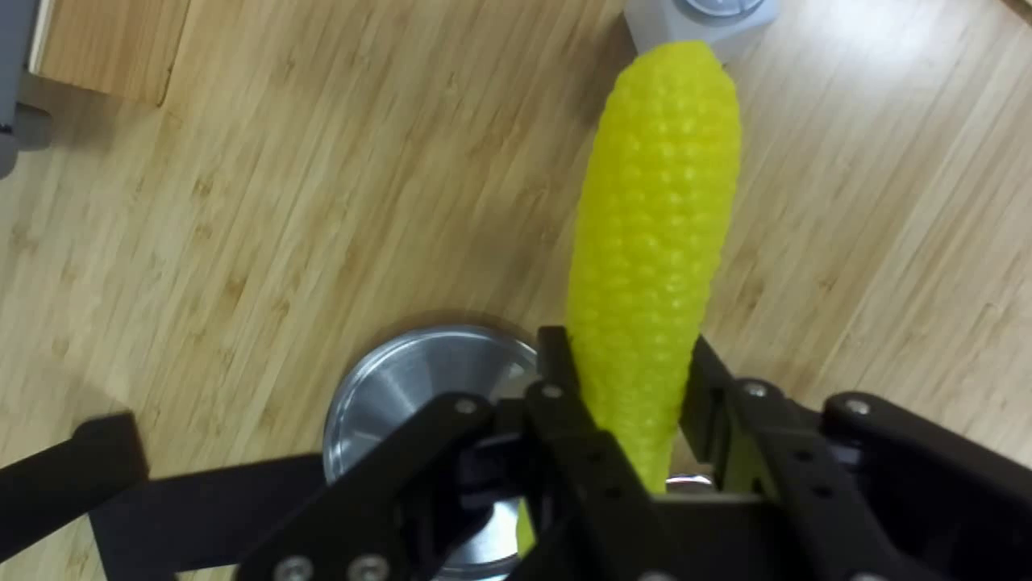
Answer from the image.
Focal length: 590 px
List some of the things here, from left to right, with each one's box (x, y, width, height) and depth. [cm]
- wooden block: [28, 0, 161, 105], 23.3 cm
- metal bowl: [323, 326, 213, 254], 26.5 cm

